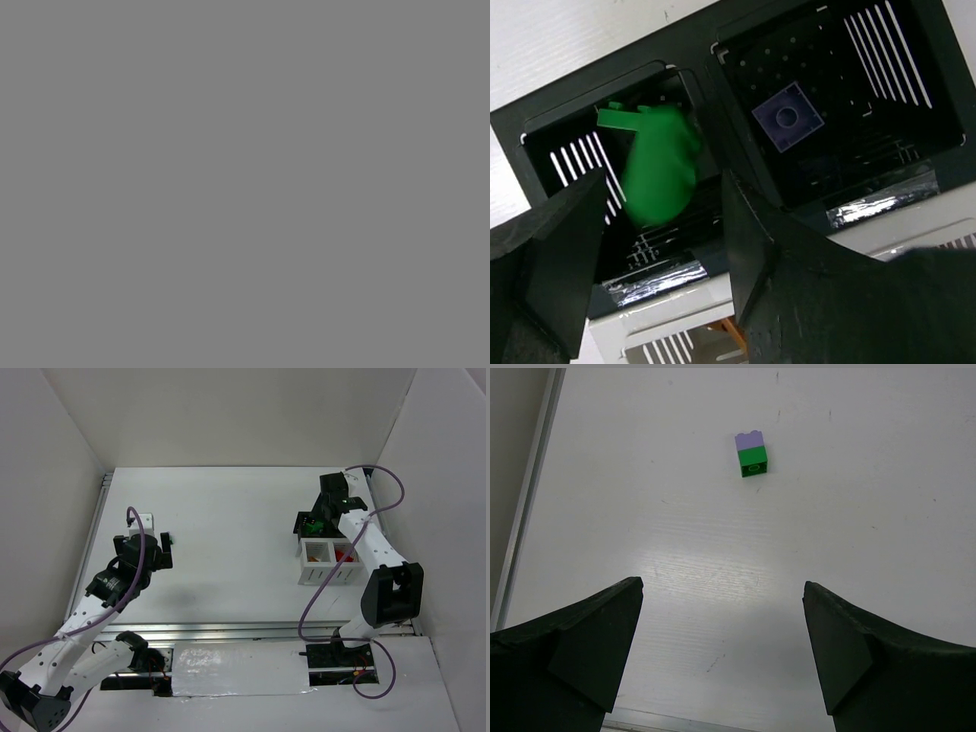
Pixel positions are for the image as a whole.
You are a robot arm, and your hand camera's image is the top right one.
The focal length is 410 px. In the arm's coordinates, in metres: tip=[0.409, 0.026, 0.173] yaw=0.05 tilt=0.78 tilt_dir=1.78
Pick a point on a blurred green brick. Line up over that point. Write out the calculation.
Blurred green brick: at (660, 161)
Going straight down, the gripper lands at: (686, 152)
Gap right in the image ≈ -0.011 m
Gap up in the image ≈ -0.004 m
Image right, in the arm's axes = (cos(yaw), sin(yaw)) = (cos(0.05), sin(0.05)) = (0.999, 0.050)
Image up, in the arm's axes = (-sin(yaw), cos(yaw)) = (-0.050, 0.999)
Move = gap right × image right + gap up × image up = -0.011 × (0.999, 0.050) + (-0.004) × (-0.050, 0.999) = (-0.011, -0.005) m
Target = tip + move = (0.409, 0.026) + (-0.011, -0.005) = (0.398, 0.021) m
Length of the move = √((-0.011)² + (-0.005)²) = 0.012 m
Lined up to begin with (within 0.02 m)? 0.012 < 0.02, so yes
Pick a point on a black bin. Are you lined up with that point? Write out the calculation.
Black bin: at (921, 15)
Going straight down, the gripper lands at: (686, 152)
Gap right in the image ≈ 0.094 m
Gap up in the image ≈ 0.061 m
Image right, in the arm's axes = (cos(yaw), sin(yaw)) = (cos(0.05), sin(0.05)) = (0.999, 0.050)
Image up, in the arm's axes = (-sin(yaw), cos(yaw)) = (-0.050, 0.999)
Move = gap right × image right + gap up × image up = 0.094 × (0.999, 0.050) + 0.061 × (-0.050, 0.999) = (0.091, 0.066) m
Target = tip + move = (0.409, 0.026) + (0.091, 0.066) = (0.500, 0.092) m
Length of the move = √(0.091² + 0.066²) = 0.112 m
Lined up (within 0.02 m)? 0.112 ≥ 0.02, so no
